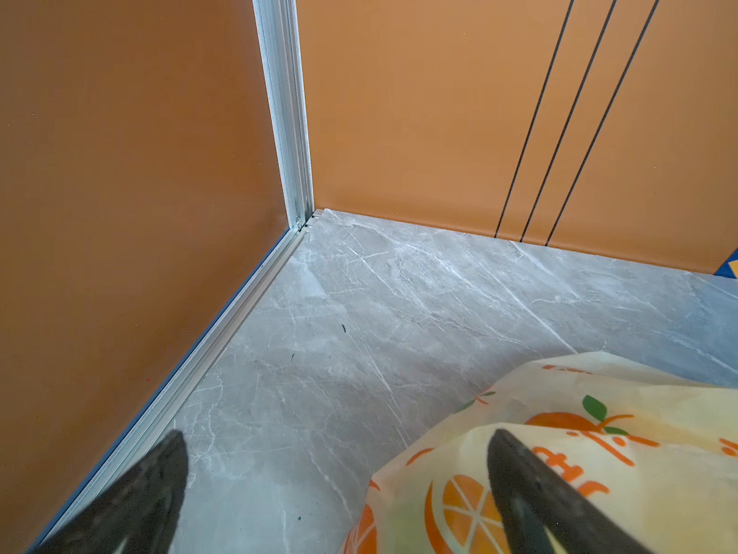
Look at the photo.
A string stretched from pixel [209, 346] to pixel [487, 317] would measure 330 mm.
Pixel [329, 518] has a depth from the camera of 234 mm.
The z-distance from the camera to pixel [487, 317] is 381 mm.
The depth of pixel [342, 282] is 417 mm.
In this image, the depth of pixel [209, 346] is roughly 350 mm.
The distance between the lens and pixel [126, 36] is 235 mm.
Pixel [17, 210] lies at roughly 187 mm from the camera.
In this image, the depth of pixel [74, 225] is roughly 222 mm.
